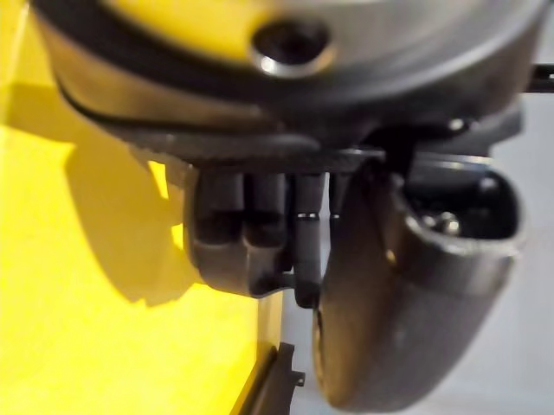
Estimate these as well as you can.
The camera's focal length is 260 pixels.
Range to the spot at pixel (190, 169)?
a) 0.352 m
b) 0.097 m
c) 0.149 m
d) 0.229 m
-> b)
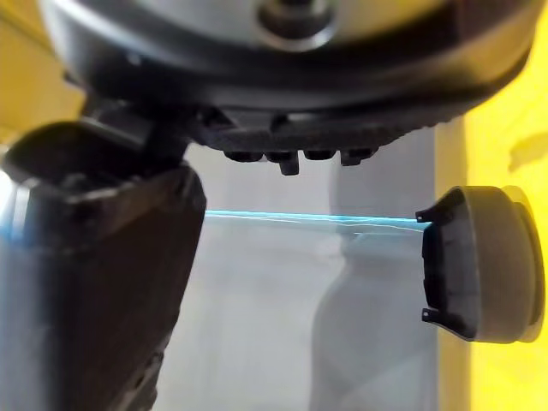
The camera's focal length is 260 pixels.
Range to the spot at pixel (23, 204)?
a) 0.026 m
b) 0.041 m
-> b)
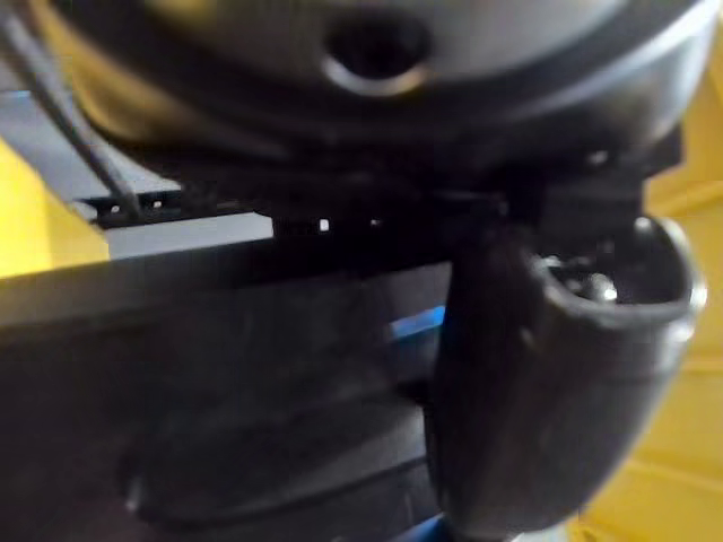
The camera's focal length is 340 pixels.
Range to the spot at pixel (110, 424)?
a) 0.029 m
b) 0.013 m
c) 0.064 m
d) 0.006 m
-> c)
